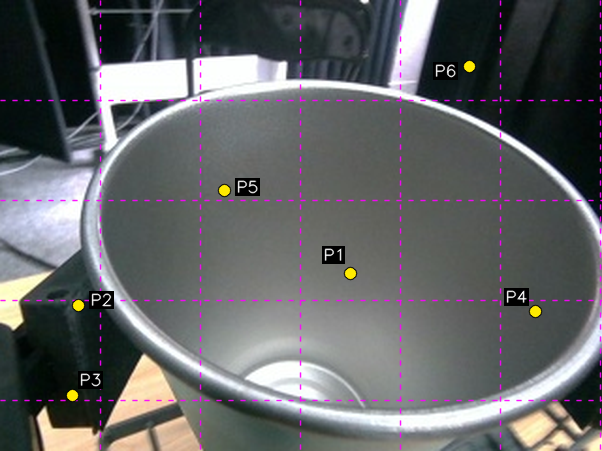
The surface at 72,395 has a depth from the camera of 2.8 inches.
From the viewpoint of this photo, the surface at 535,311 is 3.3 inches away.
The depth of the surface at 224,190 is 4.5 inches.
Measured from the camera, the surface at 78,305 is 2.5 inches away.
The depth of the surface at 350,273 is 5.7 inches.
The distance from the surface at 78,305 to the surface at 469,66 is 56.7 inches.
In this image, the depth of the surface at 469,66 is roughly 50.7 inches.
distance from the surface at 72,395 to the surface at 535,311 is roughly 3.5 inches
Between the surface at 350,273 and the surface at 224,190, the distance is 2.2 inches.
